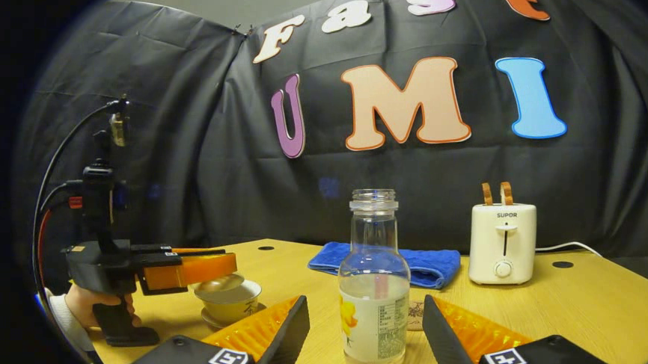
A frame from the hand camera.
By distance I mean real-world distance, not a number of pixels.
The segment joining the spot at pixel <349, 287> and the spot at pixel <468, 111> has a length of 0.632m.
Straight-line distance, the spot at pixel <428, 235> to the spot at pixel <343, 321>: 0.517m.
The segment joining the spot at pixel <440, 202> and the spot at pixel <372, 220> has a length of 0.496m.
Measured from the camera, the closer of the spot at pixel <349, 287> and the spot at pixel <468, 111> is the spot at pixel <349, 287>.
Looking at the spot at pixel <428, 235> and the spot at pixel <372, 220>, the one further back is the spot at pixel <428, 235>.
